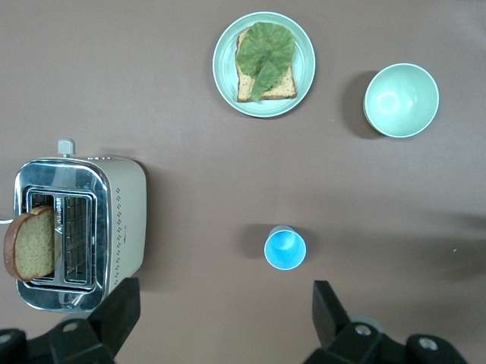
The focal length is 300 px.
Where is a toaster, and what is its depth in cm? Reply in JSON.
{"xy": [95, 193], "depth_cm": 45.1}
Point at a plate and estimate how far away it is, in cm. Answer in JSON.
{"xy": [225, 73], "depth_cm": 58.7}
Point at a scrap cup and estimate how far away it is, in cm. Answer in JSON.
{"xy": [285, 249], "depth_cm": 60.9}
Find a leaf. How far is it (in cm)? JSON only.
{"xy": [267, 47], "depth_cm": 56.3}
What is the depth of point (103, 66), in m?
0.60
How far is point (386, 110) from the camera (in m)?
0.58
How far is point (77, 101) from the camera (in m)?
0.61
